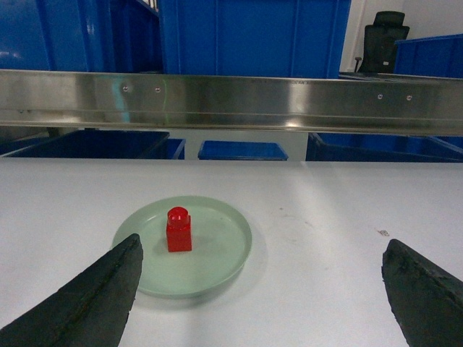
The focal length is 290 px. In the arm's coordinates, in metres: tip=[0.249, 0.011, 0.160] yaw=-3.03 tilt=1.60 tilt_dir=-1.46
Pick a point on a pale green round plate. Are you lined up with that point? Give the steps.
Pale green round plate: at (221, 230)
Spot straight below the gripper: below the picture
Error right in the picture ~ -0.029 m
Error up in the picture ~ 0.254 m
Picture right, in the arm's axes = (cos(yaw), sin(yaw)) = (cos(-3.03), sin(-3.03)) = (-0.994, -0.111)
Picture up, in the arm's axes = (-sin(yaw), cos(yaw)) = (0.111, -0.994)
Move = error right * picture right + error up * picture up = -0.029 * (-0.994, -0.111) + 0.254 * (0.111, -0.994) = (0.057, -0.249) m
New position = tip + move = (0.249, 0.011) + (0.057, -0.249) = (0.306, -0.238) m
Length of the move = sqrt(0.057**2 + (-0.249)**2) = 0.255 m
Lined up (within 0.02 m)? 0.255 >= 0.02, so no
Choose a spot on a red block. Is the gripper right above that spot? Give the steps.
Red block: at (179, 220)
Spot straight below the gripper: below the picture
Error right in the picture ~ -0.079 m
Error up in the picture ~ 0.214 m
Picture right, in the arm's axes = (cos(yaw), sin(yaw)) = (cos(-3.03), sin(-3.03)) = (-0.994, -0.111)
Picture up, in the arm's axes = (-sin(yaw), cos(yaw)) = (0.111, -0.994)
Move = error right * picture right + error up * picture up = -0.079 * (-0.994, -0.111) + 0.214 * (0.111, -0.994) = (0.102, -0.204) m
New position = tip + move = (0.249, 0.011) + (0.102, -0.204) = (0.351, -0.193) m
Length of the move = sqrt(0.102**2 + (-0.204)**2) = 0.228 m
Lined up (within 0.02 m)? 0.228 >= 0.02, so no
